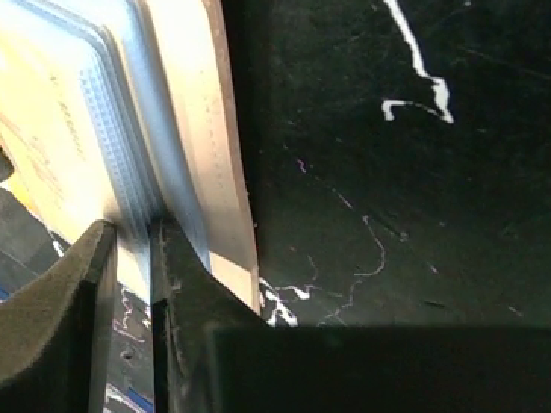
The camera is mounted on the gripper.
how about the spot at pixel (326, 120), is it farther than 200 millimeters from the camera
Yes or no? no
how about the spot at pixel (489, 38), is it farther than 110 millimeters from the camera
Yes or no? no
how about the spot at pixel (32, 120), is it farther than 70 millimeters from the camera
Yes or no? yes
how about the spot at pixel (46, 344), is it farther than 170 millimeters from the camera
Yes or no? no
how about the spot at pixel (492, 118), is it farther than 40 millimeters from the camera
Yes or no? yes
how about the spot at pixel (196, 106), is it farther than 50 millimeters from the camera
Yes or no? yes
